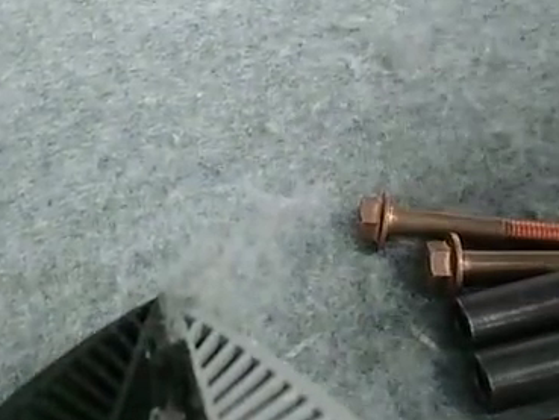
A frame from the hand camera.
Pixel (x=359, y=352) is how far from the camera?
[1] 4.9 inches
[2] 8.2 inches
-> 2
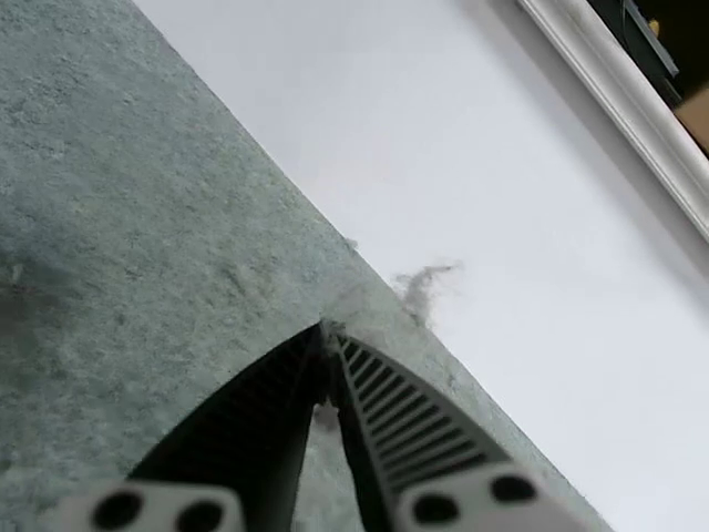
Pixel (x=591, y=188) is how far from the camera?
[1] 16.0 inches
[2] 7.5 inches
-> 1
